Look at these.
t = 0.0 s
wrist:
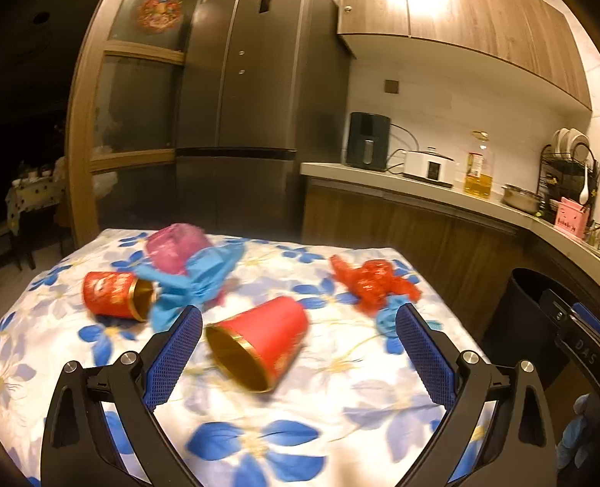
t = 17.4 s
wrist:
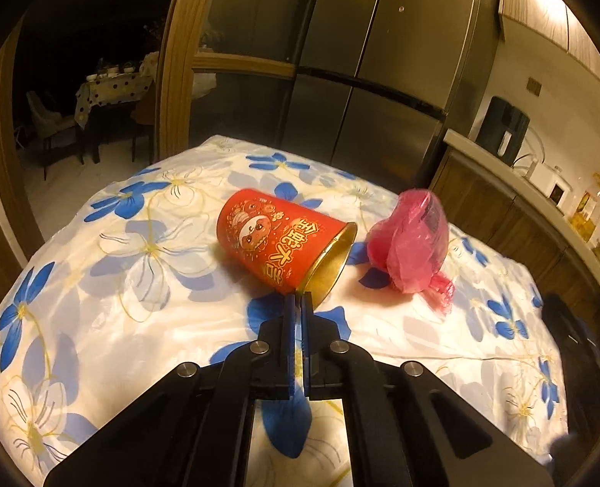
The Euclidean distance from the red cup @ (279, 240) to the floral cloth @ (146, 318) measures 99 millimetres.
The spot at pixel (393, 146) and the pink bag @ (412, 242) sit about 715 millimetres from each other.
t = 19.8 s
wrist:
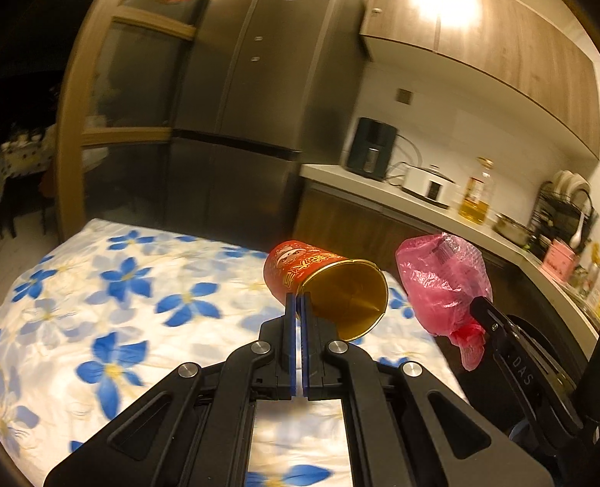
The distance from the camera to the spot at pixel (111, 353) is 181 millimetres.
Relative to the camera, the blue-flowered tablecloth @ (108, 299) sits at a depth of 242 millimetres.
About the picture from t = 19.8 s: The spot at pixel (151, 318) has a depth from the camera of 252 millimetres.
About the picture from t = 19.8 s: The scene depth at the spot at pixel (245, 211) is 930 millimetres.
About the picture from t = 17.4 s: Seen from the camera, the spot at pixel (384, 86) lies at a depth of 656 millimetres.
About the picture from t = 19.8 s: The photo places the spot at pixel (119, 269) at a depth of 305 millimetres.
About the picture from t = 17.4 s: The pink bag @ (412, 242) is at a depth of 154 millimetres.
